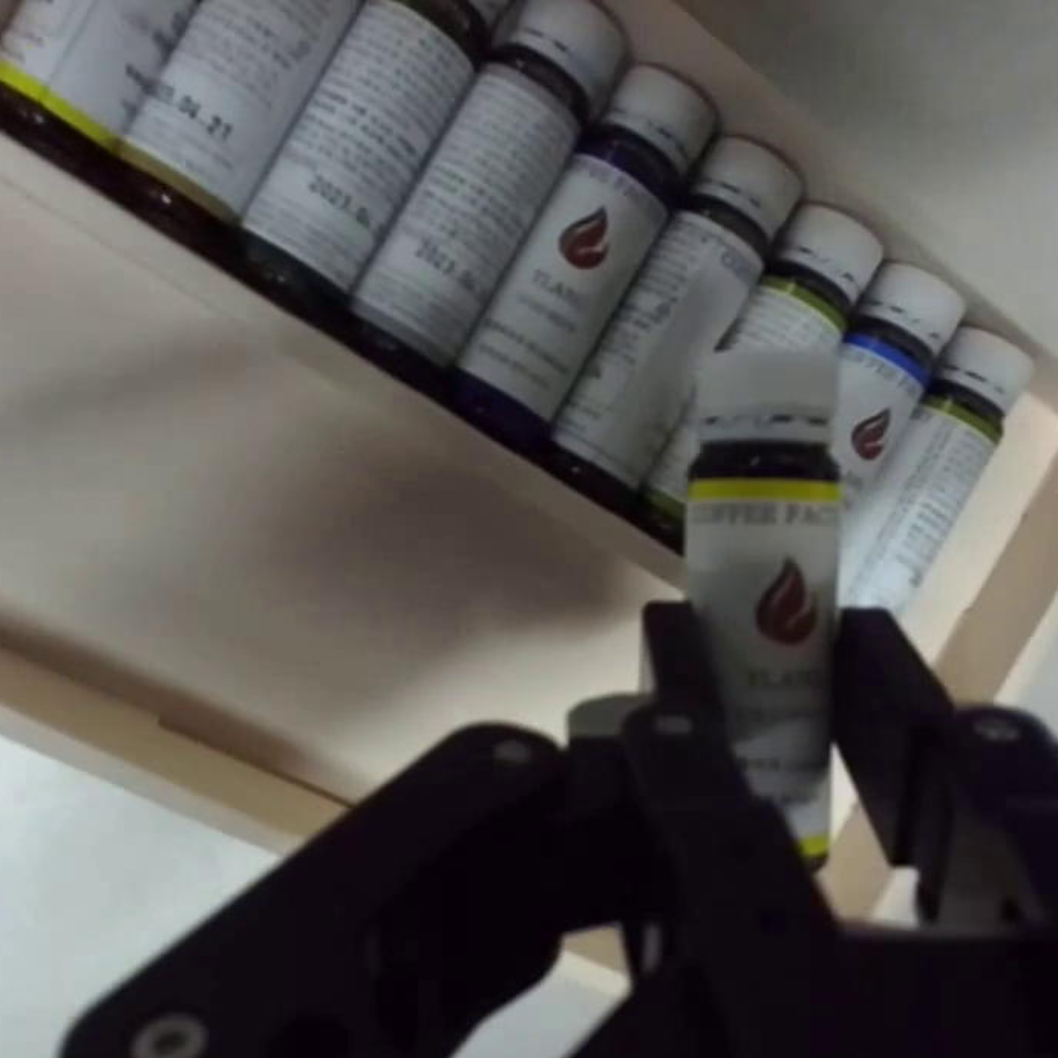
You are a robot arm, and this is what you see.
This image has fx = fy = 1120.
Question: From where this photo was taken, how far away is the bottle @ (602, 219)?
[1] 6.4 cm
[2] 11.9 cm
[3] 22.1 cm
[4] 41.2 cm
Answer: [3] 22.1 cm

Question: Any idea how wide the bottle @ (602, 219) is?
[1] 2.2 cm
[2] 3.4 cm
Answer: [1] 2.2 cm

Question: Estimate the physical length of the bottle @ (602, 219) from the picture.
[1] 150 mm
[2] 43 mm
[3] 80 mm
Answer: [3] 80 mm

